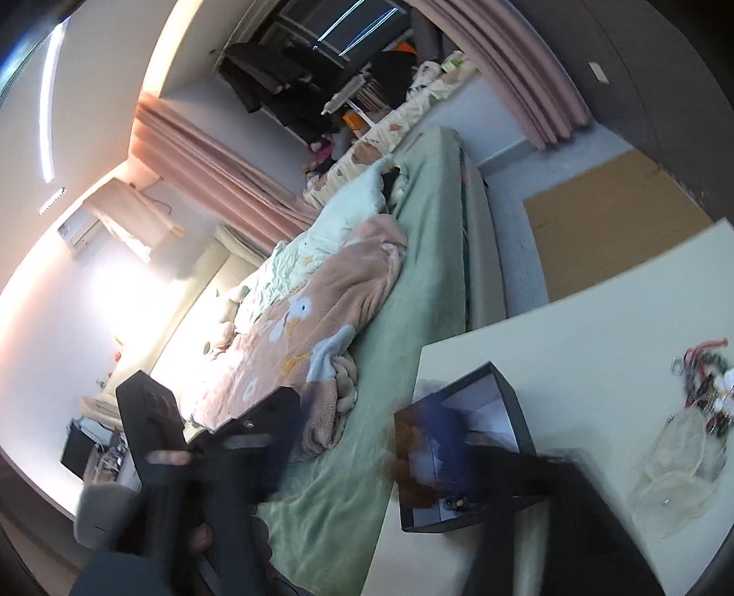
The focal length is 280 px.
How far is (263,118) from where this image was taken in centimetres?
208.2

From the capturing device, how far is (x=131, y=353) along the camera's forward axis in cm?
154.2

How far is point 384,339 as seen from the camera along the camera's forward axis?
0.47 metres

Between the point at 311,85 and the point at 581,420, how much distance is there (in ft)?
9.01

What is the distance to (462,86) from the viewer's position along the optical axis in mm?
1088

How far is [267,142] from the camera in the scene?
6.630 ft

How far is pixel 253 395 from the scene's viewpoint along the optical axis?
0.55 m

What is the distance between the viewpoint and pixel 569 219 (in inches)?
32.33

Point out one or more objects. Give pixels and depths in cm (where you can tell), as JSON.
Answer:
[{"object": "box", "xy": [514, 413], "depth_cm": 19.6}, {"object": "clear plastic bag", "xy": [675, 477]}]

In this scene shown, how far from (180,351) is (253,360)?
1.56m

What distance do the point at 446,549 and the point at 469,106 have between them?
1.75 meters

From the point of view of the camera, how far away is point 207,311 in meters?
1.64

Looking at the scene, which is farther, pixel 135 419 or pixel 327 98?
pixel 327 98

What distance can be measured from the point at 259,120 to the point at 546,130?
234.5cm

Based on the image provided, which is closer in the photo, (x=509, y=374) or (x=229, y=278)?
(x=509, y=374)

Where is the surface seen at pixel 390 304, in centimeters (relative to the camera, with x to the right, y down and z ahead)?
(4.5, -2.0, 53.3)

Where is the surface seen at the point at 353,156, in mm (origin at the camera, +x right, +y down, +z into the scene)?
(-87, -1021, 1614)

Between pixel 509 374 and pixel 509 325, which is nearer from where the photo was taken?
pixel 509 374
